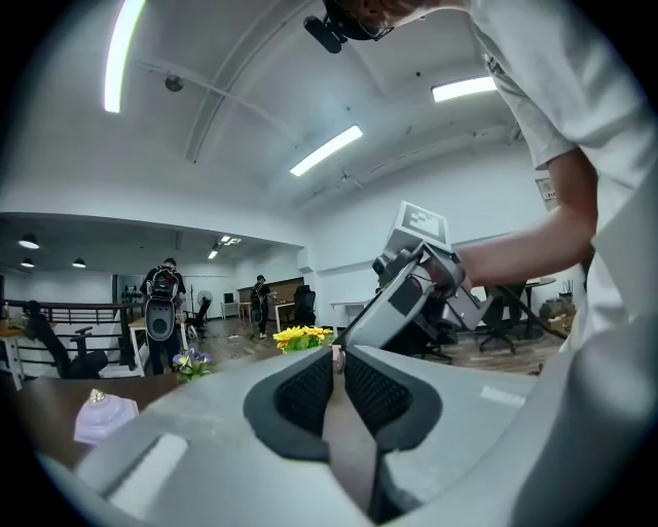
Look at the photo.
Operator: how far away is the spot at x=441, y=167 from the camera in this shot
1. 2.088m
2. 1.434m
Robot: 1
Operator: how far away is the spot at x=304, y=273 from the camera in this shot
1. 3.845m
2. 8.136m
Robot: 1
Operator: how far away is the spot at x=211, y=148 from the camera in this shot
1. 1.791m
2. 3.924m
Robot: 1
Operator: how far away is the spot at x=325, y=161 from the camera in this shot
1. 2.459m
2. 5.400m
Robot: 1
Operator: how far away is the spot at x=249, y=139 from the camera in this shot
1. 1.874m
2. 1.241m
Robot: 1
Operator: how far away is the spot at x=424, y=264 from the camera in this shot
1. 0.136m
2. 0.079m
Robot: 1
